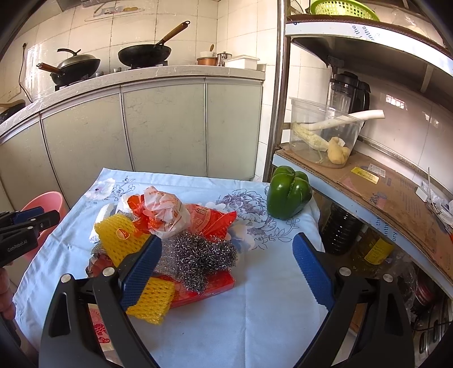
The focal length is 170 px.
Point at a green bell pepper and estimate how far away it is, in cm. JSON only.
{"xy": [288, 192], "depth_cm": 26.6}
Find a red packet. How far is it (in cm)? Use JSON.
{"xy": [209, 219], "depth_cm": 24.8}
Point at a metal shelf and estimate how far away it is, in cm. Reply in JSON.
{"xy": [368, 192], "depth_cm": 31.2}
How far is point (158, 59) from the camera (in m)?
0.71
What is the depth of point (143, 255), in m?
0.08
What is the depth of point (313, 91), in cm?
68.0
